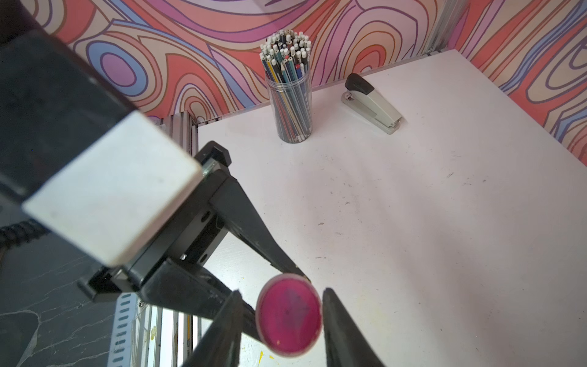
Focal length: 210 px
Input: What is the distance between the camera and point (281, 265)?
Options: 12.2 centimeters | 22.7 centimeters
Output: 12.2 centimeters
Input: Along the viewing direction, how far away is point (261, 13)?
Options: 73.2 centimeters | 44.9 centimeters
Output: 44.9 centimeters
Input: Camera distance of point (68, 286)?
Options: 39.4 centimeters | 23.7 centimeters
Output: 39.4 centimeters
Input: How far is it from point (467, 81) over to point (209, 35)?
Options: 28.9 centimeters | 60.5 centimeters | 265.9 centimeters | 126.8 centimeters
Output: 60.5 centimeters
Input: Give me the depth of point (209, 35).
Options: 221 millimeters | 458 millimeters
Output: 458 millimeters
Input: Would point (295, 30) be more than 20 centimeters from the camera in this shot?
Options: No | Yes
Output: Yes
